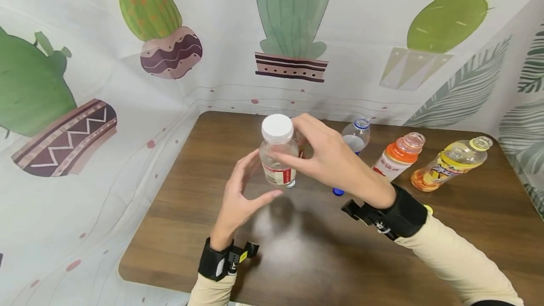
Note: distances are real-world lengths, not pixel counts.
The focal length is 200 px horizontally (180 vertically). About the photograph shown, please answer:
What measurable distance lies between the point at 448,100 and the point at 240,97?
0.610 m

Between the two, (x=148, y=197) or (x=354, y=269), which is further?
(x=148, y=197)

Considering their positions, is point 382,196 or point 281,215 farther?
point 281,215

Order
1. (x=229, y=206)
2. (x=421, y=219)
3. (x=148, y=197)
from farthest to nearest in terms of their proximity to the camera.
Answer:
(x=148, y=197), (x=229, y=206), (x=421, y=219)

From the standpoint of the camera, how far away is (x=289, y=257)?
0.480 m

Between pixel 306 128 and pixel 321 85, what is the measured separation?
37.3 centimetres

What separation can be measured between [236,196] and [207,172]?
11.73 inches

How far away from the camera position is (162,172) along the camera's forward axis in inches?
23.84

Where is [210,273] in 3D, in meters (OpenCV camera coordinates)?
(-0.109, 0.219, 0.335)

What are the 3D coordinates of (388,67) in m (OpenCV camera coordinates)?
(0.273, -0.233, 0.495)

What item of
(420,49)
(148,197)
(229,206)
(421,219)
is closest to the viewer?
(421,219)

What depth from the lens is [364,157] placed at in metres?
0.723

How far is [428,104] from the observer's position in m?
0.590

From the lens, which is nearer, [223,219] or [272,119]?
[272,119]

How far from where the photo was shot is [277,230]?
0.511 metres

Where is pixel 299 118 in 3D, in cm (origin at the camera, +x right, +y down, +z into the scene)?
(3.3, -5.4, 28.1)

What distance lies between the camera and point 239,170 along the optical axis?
0.351 m

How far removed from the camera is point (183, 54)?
0.530m

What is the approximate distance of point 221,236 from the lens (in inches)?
13.54

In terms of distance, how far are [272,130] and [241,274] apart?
1.298ft

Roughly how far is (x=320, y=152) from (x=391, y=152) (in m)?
0.304

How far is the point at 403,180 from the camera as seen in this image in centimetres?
60.4

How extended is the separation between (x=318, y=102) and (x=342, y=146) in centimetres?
43.2
